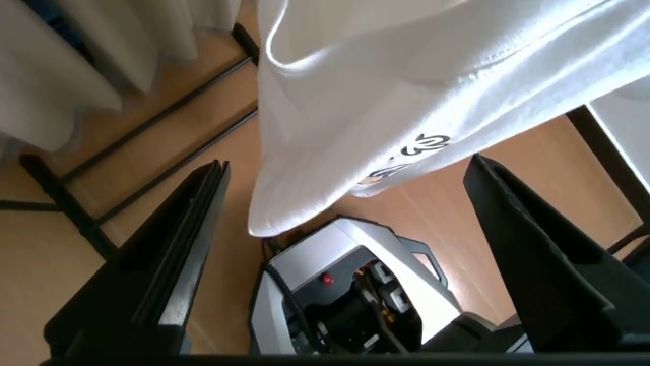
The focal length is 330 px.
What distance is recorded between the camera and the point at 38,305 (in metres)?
0.938

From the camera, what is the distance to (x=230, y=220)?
108.0 centimetres

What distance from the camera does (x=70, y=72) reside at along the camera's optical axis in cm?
76.8

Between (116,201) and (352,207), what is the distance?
77.3 centimetres

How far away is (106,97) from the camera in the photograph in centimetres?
93.2

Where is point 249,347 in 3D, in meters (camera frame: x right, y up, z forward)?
(-0.225, -0.509, 1.024)

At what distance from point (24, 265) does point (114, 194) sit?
302 millimetres

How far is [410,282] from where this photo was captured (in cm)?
92.8

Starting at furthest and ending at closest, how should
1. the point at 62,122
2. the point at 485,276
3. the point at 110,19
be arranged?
1. the point at 485,276
2. the point at 62,122
3. the point at 110,19

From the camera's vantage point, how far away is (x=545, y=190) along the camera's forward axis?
1336mm

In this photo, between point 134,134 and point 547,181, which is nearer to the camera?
point 134,134

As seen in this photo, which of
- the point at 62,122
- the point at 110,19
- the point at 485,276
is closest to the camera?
the point at 110,19

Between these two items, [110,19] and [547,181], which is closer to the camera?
[110,19]

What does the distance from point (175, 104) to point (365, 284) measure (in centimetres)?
84.0

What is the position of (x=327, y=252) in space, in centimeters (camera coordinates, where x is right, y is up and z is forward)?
(1.7, -19.7, 94.9)

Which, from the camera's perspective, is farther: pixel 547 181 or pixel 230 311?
pixel 547 181

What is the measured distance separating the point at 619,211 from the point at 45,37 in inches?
78.11

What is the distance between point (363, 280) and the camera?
102.7 centimetres

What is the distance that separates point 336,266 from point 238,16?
0.907 meters

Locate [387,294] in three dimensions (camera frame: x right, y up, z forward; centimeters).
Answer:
(20.3, -33.9, 101.2)

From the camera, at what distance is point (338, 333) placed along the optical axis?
3.109 ft

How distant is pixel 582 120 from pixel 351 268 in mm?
1187

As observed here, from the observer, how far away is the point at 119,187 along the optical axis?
3.351 feet
